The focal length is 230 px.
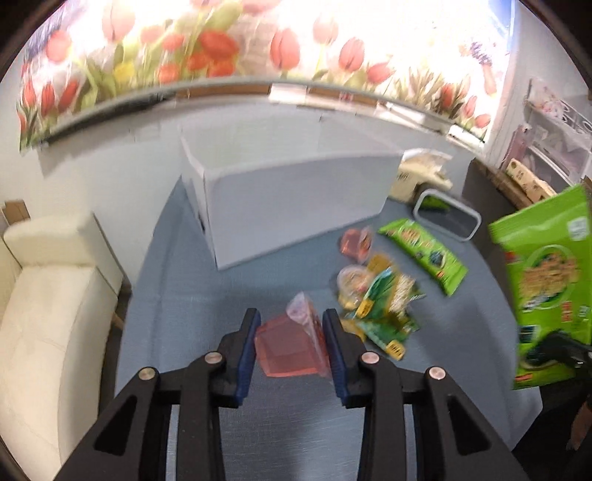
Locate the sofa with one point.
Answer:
[48, 296]

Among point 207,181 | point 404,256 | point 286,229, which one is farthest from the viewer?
point 404,256

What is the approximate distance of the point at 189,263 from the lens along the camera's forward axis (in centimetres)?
25.6

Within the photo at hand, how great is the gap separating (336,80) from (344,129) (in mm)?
145

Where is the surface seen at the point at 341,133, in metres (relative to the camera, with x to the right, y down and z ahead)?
(0.093, -0.230, 0.378)

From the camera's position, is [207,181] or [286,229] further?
[286,229]

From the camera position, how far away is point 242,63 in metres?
0.32

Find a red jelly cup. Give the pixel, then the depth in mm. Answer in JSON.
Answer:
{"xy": [292, 348], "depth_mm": 98}

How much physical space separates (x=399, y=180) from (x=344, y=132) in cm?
13.7

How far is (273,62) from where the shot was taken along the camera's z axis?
1.072 ft

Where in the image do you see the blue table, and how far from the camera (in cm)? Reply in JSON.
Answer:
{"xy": [192, 296], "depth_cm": 22.7}

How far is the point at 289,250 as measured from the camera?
290 millimetres

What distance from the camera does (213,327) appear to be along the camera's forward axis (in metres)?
0.21

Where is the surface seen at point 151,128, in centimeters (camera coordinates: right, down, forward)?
(-32.7, -29.5, 39.2)

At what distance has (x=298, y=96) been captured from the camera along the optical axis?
47.1 cm

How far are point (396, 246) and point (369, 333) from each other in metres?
0.18

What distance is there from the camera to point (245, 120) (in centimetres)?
33.0

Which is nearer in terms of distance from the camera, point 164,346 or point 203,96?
point 164,346

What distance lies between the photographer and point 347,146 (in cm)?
37.9

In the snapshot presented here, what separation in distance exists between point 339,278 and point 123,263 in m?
0.83
